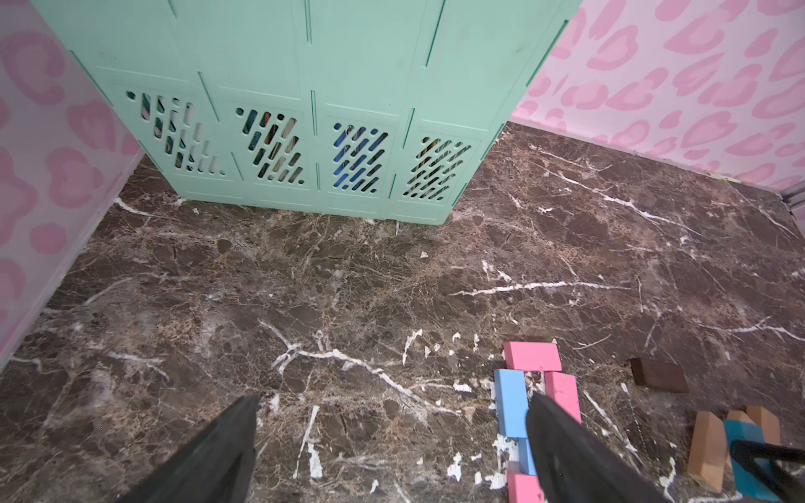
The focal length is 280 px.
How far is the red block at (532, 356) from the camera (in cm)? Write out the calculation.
Real span ≈ 6.4 cm
Endpoints: (505, 356), (559, 357)
Span in the image = sqrt((559 - 505)^2 + (357 - 356)^2) = 54 px
Depth = focal length * real span / span in the image = 280 * 6.4 / 54 = 33.2 cm
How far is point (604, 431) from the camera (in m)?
0.315
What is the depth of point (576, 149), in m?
0.513
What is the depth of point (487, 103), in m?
0.227
